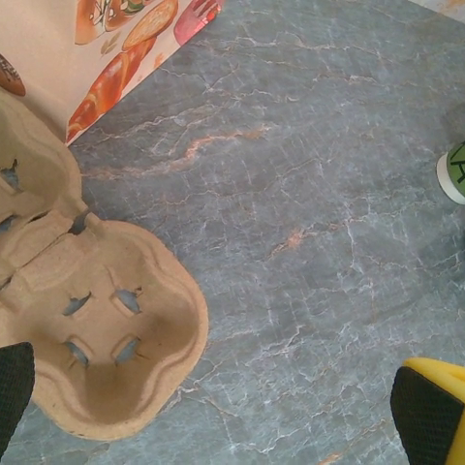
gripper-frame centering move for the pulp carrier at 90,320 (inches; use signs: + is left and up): (+3.0, -3.4)
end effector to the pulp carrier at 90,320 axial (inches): 5.0
